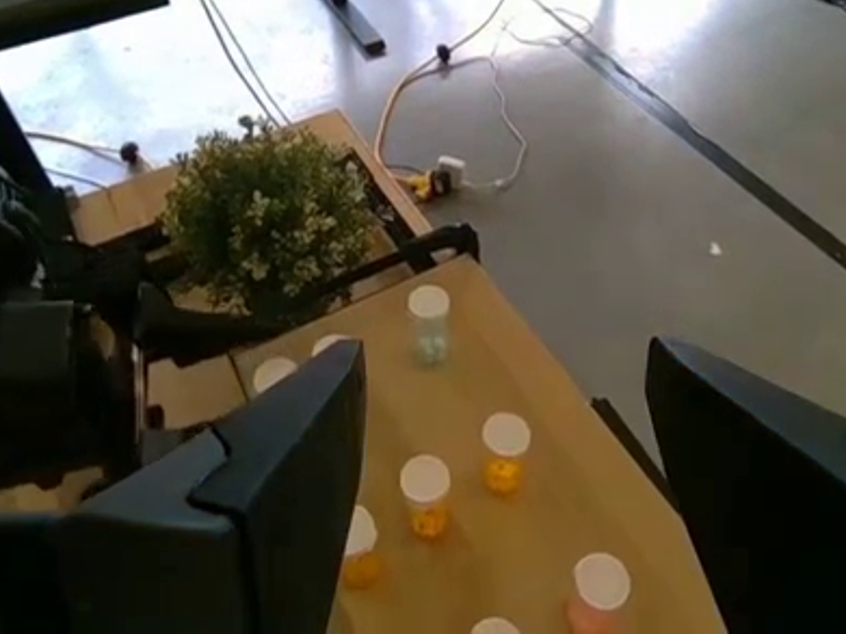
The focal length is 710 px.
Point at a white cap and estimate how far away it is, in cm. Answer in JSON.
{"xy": [602, 576], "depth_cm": 34.1}
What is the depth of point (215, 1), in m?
2.845
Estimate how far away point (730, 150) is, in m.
2.180
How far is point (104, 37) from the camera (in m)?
2.660
